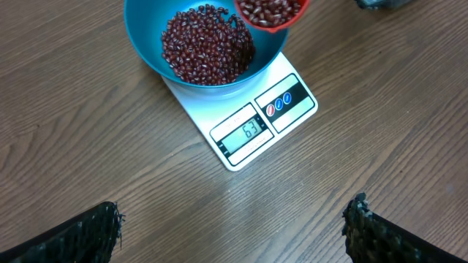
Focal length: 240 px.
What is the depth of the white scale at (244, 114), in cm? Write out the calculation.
Real size ≈ 15.1 cm
Opposite edges: (197, 126), (288, 61)
Size in the image = √((288 − 197)² + (126 − 61)²) = 112 px
Depth = focal length × real size / size in the image = 240 × 15.1 / 112 = 32.4 cm
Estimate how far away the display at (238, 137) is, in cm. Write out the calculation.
Real size ≈ 5.1 cm
Opposite edges: (226, 147), (257, 123)
Size in the image = √((257 − 226)² + (147 − 123)²) = 39 px
Depth = focal length × real size / size in the image = 240 × 5.1 / 39 = 31.4 cm
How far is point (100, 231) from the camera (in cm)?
8.3
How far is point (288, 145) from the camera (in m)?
0.325
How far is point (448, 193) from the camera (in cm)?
33.2
